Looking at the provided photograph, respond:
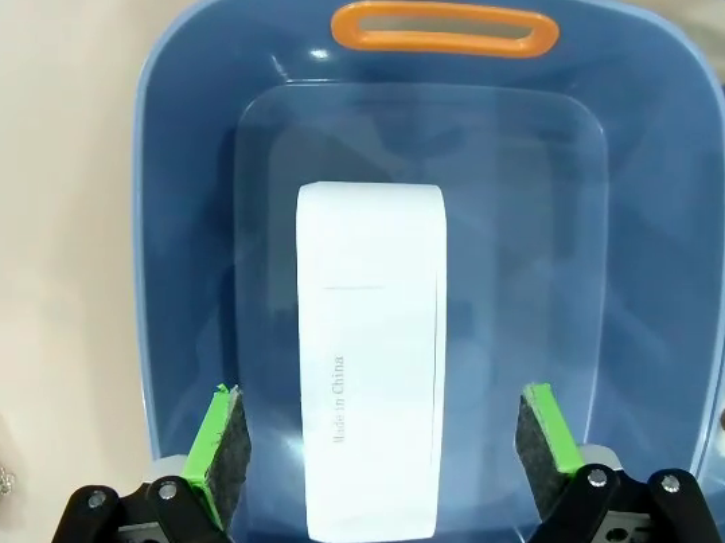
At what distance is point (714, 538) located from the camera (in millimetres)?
65

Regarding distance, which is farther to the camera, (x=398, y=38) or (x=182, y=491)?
(x=398, y=38)

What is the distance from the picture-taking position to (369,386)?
15.3 centimetres

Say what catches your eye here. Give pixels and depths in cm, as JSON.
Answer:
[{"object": "basket", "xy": [168, 203], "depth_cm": 15.3}]

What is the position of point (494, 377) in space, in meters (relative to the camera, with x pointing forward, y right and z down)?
(0.229, 0.064, 0.052)

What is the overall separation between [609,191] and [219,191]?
0.593ft

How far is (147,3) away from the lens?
22.3cm

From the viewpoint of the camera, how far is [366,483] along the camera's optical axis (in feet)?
0.513

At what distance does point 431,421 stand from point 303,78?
15.5 centimetres

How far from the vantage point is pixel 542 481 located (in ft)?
0.344

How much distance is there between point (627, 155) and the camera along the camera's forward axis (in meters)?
0.194

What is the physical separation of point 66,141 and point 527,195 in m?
0.245

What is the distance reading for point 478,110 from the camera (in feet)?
0.703

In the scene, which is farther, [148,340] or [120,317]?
[120,317]

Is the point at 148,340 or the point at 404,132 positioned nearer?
the point at 148,340

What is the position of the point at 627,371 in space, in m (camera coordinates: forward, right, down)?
(0.199, 0.122, 0.046)

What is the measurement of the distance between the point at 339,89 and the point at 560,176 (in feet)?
0.367

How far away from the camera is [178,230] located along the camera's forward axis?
0.162m
